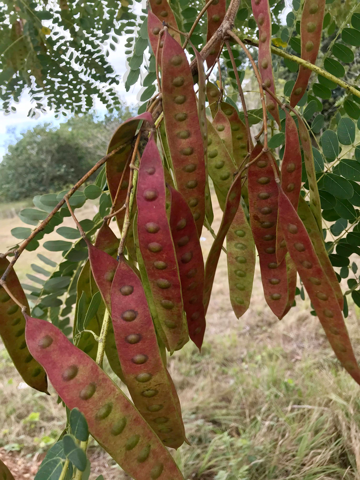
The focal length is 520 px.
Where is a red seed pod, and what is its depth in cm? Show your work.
Position in the image: (160, 246)
Endpoints: (151, 135), (175, 349)
Apparent span = sqrt((175 - 151)^2 + (349 - 135)^2) = 215 px
Actual span ≈ 15.5 cm
Distance = focal length * actual span / apparent span = 520 * 15.5 / 215 = 37.5 cm
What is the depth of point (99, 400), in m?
0.345
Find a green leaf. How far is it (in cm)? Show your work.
Position in the image: (74, 452)
Endpoints: (63, 435), (84, 469)
Apparent span = sqrt((84 - 63)^2 + (469 - 435)^2) = 40 px
Actual span ≈ 2.5 cm
Distance = focal length * actual span / apparent span = 520 * 2.5 / 40 = 32.5 cm
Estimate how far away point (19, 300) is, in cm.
43.6
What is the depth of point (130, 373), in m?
0.371
